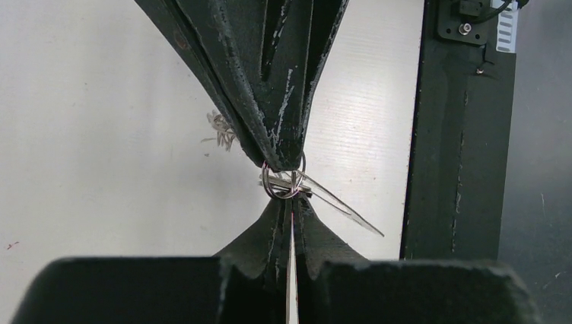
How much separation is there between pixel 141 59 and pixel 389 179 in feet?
0.998

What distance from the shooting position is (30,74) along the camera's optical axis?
33.4 centimetres

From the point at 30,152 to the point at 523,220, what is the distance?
22.72 inches

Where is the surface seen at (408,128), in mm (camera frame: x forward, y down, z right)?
(390, -40, 147)

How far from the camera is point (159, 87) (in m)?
0.351

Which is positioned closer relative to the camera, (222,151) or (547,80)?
(222,151)

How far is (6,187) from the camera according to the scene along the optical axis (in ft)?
1.091

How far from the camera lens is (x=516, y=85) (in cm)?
41.2

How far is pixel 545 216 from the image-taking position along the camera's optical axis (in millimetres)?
421

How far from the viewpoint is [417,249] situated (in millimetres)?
395

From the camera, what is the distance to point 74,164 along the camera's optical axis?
341mm

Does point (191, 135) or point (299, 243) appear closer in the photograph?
point (299, 243)

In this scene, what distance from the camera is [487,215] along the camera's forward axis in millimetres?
408

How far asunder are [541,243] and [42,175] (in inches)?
23.47

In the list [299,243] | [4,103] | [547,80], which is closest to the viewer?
[299,243]

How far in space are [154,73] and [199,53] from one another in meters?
0.282

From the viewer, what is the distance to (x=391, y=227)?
0.390 meters

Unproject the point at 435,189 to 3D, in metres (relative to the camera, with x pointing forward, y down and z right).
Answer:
(0.397, 0.034, 0.183)

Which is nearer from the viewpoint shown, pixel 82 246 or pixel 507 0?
pixel 82 246

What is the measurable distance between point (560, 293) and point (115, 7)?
0.645m

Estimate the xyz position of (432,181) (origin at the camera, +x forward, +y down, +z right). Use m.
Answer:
(0.396, 0.024, 0.179)

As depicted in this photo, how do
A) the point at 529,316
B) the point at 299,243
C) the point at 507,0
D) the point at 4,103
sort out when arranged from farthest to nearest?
the point at 507,0, the point at 4,103, the point at 299,243, the point at 529,316

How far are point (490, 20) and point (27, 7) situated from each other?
520 mm
